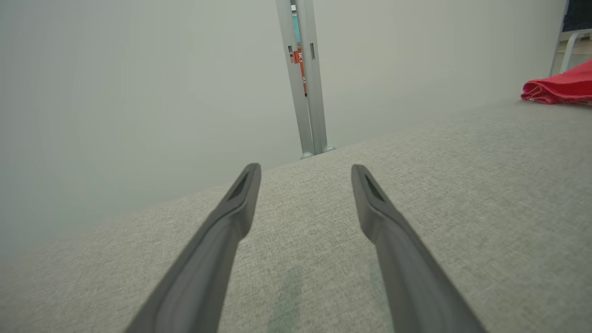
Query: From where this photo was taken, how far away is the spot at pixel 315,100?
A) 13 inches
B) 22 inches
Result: B
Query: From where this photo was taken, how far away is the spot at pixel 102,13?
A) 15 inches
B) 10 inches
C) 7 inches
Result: A
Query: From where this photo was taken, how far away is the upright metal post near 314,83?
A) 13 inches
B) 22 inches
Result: B
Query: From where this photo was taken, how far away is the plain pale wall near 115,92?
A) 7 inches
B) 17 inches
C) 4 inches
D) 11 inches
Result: B
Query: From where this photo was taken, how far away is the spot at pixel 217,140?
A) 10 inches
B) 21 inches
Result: B
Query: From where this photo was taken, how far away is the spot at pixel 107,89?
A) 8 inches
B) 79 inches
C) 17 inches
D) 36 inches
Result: C
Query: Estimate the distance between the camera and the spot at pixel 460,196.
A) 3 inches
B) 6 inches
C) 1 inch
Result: B
